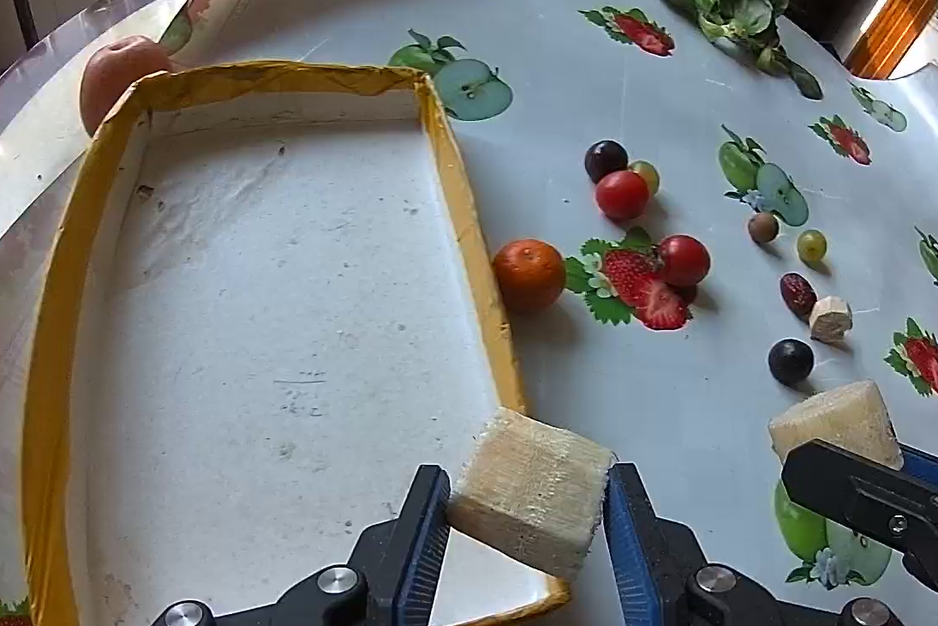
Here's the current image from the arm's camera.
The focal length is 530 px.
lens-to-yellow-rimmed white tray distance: 238 mm
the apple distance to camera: 211 mm
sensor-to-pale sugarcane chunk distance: 109 mm
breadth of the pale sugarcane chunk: 31 mm
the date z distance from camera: 309 mm
